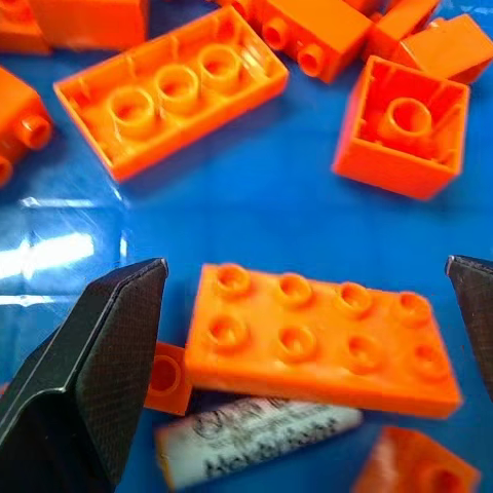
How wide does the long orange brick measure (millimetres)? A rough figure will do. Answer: 28
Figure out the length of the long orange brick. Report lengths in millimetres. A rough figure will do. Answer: 59
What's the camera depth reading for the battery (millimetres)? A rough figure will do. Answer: 92
